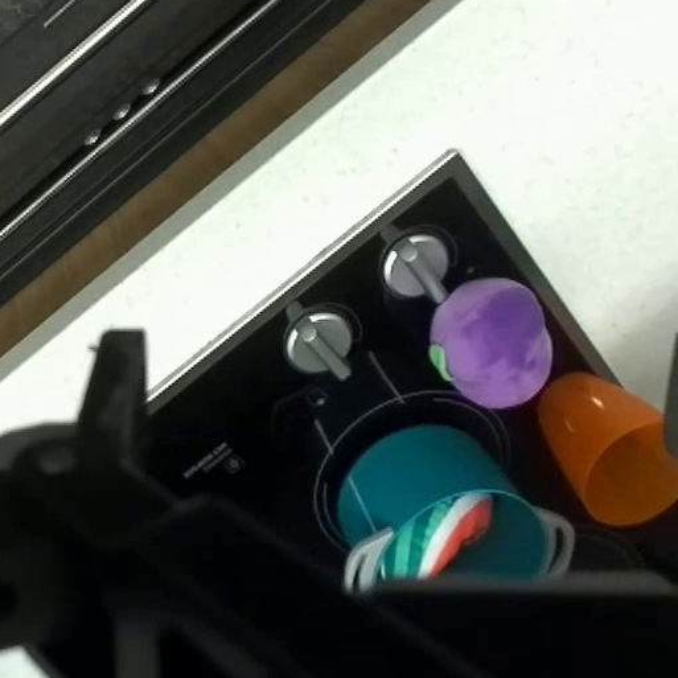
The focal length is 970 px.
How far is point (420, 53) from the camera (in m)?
0.523
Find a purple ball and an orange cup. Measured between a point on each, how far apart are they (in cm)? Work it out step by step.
Purple ball: pixel (489, 341), depth ≈ 54.2 cm
Orange cup: pixel (603, 448), depth ≈ 56.8 cm
Offset in the image plane ≈ 9.9 cm
Depth offset = 56.8 - 54.2 = 2.6 cm
Distance = sqrt(offset in the image plane^2 + depth offset^2) = sqrt(9.9^2 + 2.6^2) = 10.2 cm
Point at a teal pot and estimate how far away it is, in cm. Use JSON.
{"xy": [430, 480], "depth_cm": 57.1}
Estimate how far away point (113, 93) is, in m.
0.761
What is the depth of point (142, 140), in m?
0.688
